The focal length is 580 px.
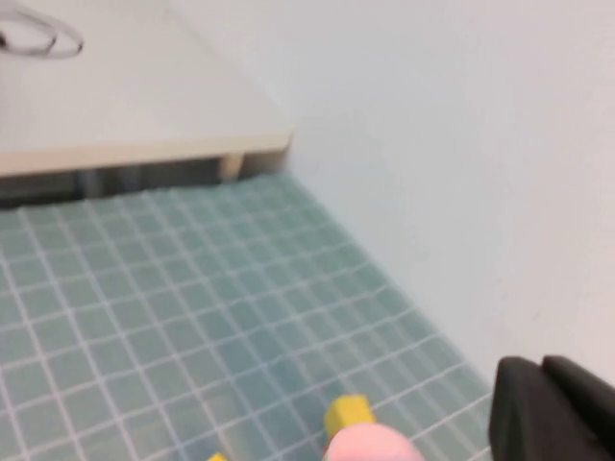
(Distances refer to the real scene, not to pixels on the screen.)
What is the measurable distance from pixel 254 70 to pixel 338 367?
1.855 ft

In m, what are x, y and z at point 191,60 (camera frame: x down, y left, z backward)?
(-0.335, 0.203, -1.094)

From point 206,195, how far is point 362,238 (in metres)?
0.223

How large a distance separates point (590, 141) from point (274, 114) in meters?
0.577

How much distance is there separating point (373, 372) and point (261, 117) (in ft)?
1.682

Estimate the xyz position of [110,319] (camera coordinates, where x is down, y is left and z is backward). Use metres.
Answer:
(0.083, 0.191, -0.591)

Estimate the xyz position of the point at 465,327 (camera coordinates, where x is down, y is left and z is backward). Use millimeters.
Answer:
(100, -186, -654)

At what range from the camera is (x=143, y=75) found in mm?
996

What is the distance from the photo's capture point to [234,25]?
1006 millimetres

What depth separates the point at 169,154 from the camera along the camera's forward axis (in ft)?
2.831

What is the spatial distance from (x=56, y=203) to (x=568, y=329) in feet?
2.059

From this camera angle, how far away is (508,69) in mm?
569

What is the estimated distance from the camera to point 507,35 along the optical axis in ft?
1.854

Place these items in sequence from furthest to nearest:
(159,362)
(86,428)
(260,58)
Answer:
(260,58), (159,362), (86,428)

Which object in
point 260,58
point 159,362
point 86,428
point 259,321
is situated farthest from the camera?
point 260,58

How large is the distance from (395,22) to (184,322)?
1.386ft

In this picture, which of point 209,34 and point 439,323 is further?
point 209,34

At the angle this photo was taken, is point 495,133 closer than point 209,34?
Yes

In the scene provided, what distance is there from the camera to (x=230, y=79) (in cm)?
106.7

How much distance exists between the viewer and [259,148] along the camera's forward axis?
941 mm

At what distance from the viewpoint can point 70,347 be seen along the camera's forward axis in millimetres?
553

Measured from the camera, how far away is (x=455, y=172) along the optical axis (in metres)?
0.639

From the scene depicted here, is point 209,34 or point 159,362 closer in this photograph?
point 159,362
